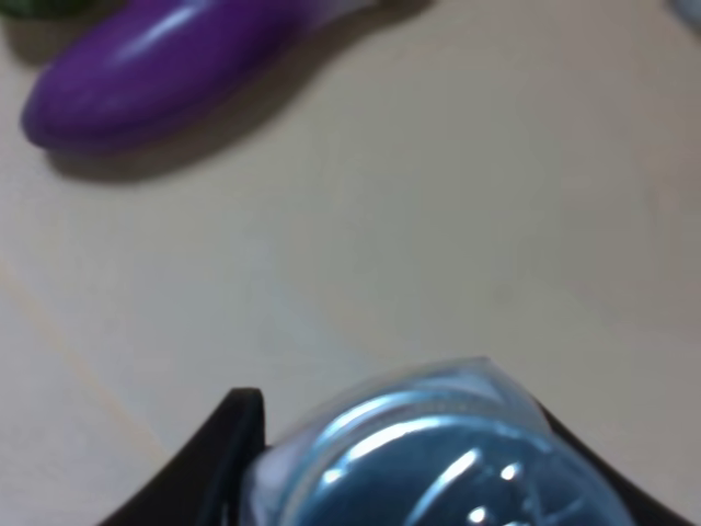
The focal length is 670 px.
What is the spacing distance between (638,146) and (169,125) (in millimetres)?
211

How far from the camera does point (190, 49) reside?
0.256m

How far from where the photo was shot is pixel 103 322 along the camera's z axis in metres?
0.279

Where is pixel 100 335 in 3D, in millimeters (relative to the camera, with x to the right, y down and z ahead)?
(-104, 30, 278)

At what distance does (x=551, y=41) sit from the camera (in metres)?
0.314

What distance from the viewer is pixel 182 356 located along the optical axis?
280mm

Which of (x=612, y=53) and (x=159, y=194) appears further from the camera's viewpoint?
(x=612, y=53)

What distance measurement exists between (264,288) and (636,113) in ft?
0.626

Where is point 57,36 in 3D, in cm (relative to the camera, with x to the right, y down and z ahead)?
(-12.7, -9.8, 29.0)

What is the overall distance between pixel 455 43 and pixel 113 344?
0.201m

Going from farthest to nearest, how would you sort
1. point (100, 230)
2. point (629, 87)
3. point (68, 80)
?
point (629, 87)
point (100, 230)
point (68, 80)

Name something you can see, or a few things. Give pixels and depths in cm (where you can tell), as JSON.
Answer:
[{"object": "eggplant", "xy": [165, 66], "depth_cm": 25.6}, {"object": "shaker", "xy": [438, 454]}]

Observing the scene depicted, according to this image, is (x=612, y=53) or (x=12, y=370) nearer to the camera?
(x=12, y=370)

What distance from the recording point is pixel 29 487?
26.8 centimetres

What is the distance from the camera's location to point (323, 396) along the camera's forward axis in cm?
28.5

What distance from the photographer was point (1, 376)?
272 millimetres

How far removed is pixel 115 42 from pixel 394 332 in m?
0.161

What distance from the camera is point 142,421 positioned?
0.904ft
